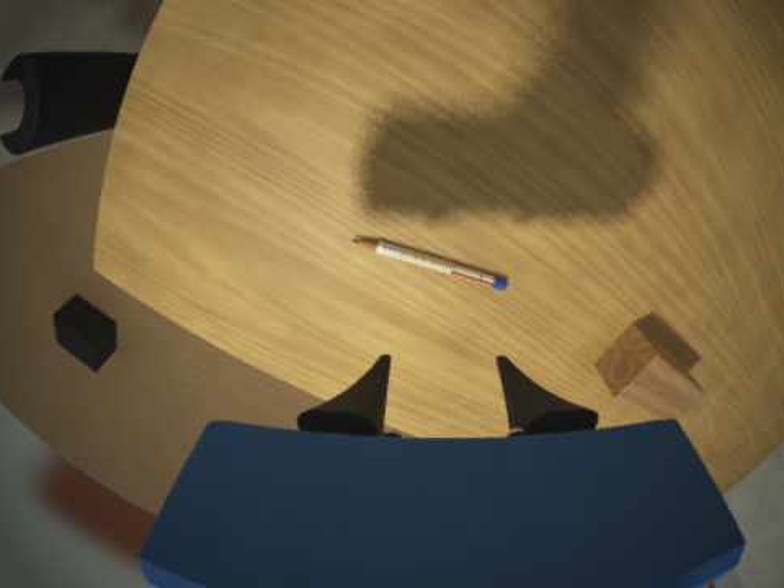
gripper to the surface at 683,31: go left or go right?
Right.
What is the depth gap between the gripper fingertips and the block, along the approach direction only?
2.4 inches.
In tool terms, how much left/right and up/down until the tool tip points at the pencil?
Left by 0.1 inches; up by 0.3 inches.
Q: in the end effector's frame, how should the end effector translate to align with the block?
Right by 6.7 inches; down by 2.8 inches.
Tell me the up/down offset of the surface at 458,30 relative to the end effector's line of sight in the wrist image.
Up by 5.9 inches.
